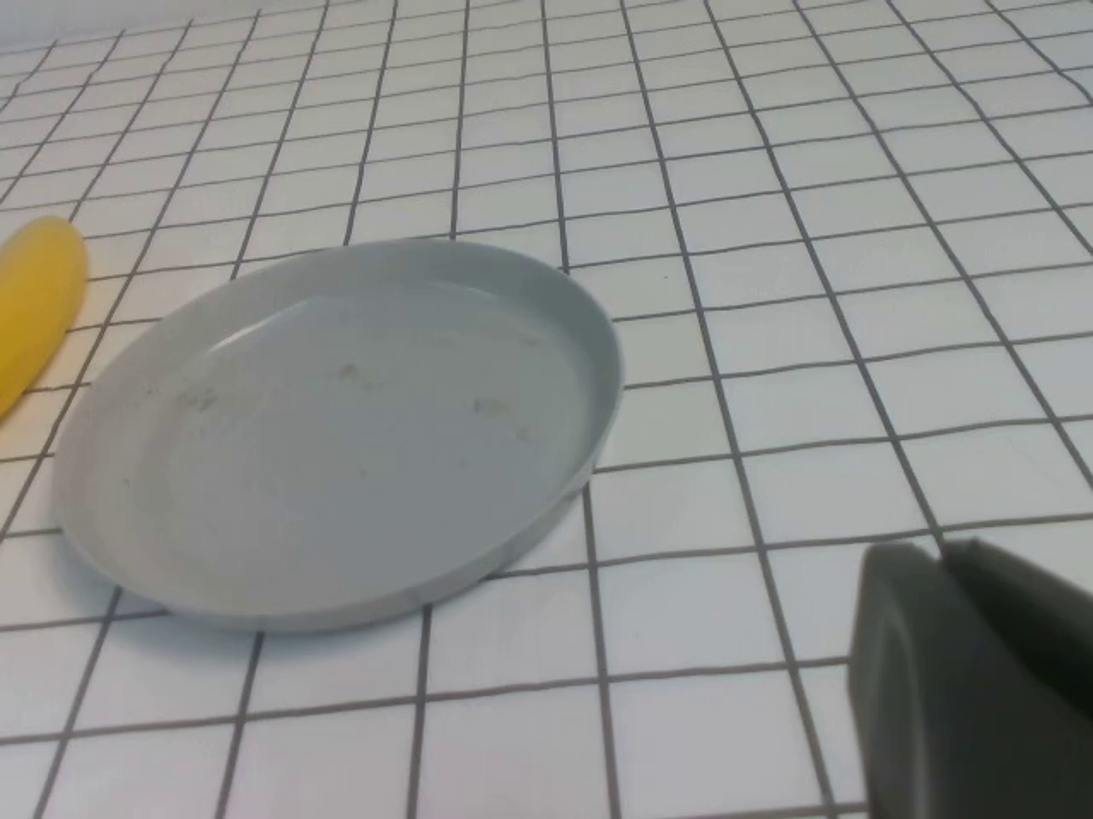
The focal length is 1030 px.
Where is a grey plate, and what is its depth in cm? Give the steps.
Position in the image: (362, 425)
Endpoints: (65, 530), (617, 346)
Apparent span = √((617 - 65)² + (530 - 346)²) = 582 px
True span ≈ 18.7 cm
Distance from the camera = focal length × true span / apparent span = 1030 × 18.7 / 582 = 33.1 cm
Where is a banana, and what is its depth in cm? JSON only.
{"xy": [43, 256], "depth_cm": 43.8}
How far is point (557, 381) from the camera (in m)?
0.363
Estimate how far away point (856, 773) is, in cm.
24.3
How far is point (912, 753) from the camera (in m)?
0.069
